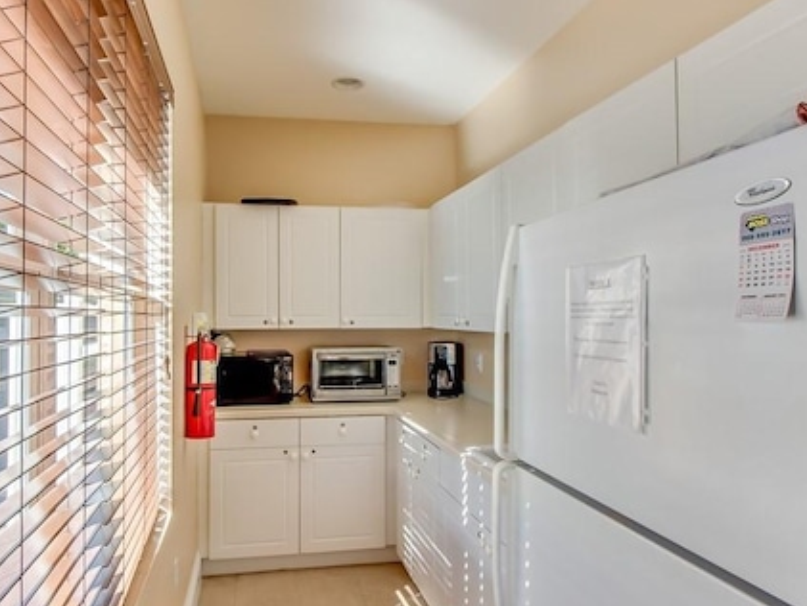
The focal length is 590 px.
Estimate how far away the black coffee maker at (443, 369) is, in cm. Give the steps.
Endpoints: (445, 340), (445, 397)
Physical size ~ 35.2 cm
Size in the image = 397 - 340 = 57 px
Distance = focal length * physical size / size in the image = 590 * 35.2 / 57 = 364.4 cm
